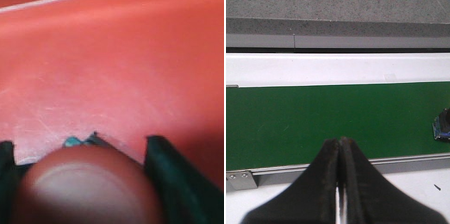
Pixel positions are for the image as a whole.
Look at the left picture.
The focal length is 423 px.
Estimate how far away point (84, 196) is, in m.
0.086
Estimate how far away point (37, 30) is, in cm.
26.4
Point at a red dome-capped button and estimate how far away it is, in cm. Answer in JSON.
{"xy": [86, 209], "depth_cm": 8.5}
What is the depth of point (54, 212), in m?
0.086
